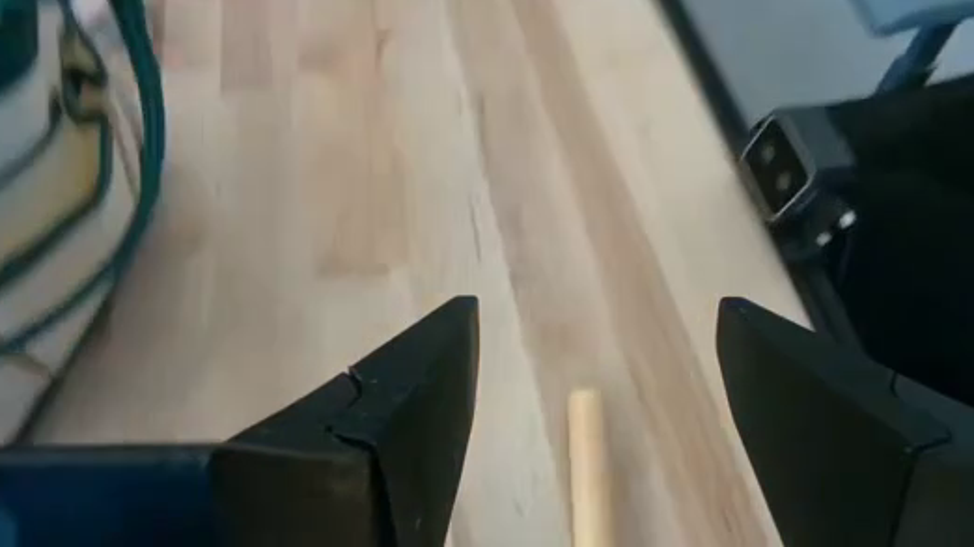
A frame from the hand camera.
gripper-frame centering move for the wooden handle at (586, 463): 0.6 centimetres right; 12.1 centimetres down
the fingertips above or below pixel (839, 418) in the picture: above
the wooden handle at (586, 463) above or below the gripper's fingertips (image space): below
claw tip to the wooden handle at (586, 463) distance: 15.6 centimetres
